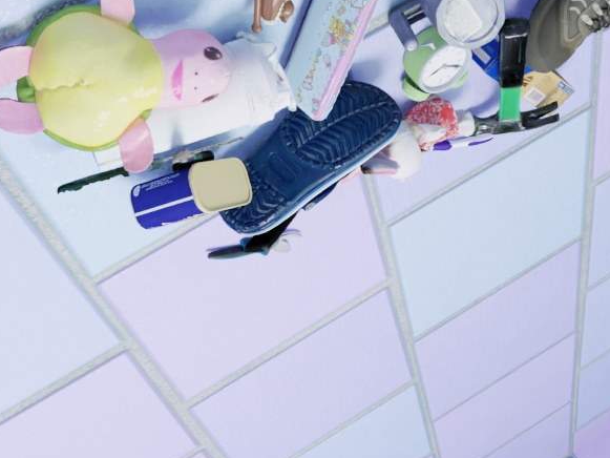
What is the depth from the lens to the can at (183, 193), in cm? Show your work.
Edges: (132, 205), (249, 177)
Real size across the line of sight ≈ 13.8 cm
Size in pixels = √((249 - 132)² + (205 - 177)²) = 120 px
Focal length ≈ 960 px
Depth = focal length × real size / size in pixels = 960 × 13.8 / 120 = 110.4 cm
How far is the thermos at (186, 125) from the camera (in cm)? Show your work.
Edges: (96, 163), (279, 61)
Real size across the line of sight ≈ 22.2 cm
Size in pixels = √((279 - 96)² + (163 - 61)²) = 210 px
Depth = focal length × real size / size in pixels = 960 × 22.2 / 210 = 101.5 cm
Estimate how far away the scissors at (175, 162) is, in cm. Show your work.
Edges: (56, 192), (243, 139)
Real size across the line of sight ≈ 21.2 cm
Size in pixels = √((243 - 56)² + (192 - 139)²) = 194 px
Depth = focal length × real size / size in pixels = 960 × 21.2 / 194 = 104.9 cm
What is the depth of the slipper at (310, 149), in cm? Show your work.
Edges: (226, 225), (388, 93)
Real size across the line of sight ≈ 25.6 cm
Size in pixels = √((388 - 226)² + (225 - 93)²) = 209 px
Depth = focal length × real size / size in pixels = 960 × 25.6 / 209 = 117.6 cm
